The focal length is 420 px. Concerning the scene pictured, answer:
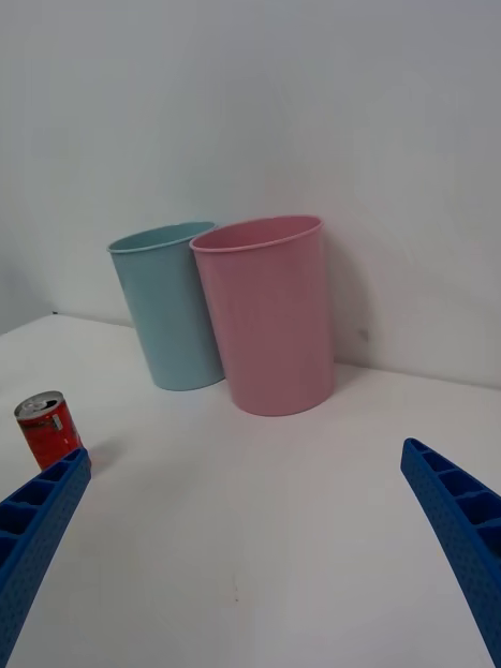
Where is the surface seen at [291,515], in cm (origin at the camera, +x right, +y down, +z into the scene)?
(3.8, 16.9, 39.1)

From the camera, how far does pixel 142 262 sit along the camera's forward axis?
0.549 m

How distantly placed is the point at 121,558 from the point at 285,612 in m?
0.159

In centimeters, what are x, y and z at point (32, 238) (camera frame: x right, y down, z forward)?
(-55.3, -24.3, 105.6)

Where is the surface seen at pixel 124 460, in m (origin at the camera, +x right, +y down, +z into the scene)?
(-0.152, 0.154, 0.507)

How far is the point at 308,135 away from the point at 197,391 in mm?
380

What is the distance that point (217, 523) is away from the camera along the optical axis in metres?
0.396

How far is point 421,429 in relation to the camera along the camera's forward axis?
46.8 cm

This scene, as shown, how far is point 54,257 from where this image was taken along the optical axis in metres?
1.029

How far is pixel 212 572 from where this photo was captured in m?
0.351

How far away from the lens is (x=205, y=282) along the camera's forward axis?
1.647ft

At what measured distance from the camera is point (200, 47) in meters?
0.562

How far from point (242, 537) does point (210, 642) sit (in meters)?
0.090

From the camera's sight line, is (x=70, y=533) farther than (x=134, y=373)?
No

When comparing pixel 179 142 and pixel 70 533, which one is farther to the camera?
pixel 179 142

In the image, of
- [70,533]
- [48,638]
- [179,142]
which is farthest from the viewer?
[179,142]

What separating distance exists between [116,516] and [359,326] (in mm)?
389

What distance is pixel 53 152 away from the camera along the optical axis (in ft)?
2.803

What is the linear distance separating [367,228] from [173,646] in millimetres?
470

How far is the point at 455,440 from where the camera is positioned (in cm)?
44.3

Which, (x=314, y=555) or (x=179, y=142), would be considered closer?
(x=314, y=555)

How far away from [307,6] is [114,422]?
0.562m

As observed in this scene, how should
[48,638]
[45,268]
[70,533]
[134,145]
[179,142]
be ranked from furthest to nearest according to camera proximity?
1. [45,268]
2. [134,145]
3. [179,142]
4. [70,533]
5. [48,638]
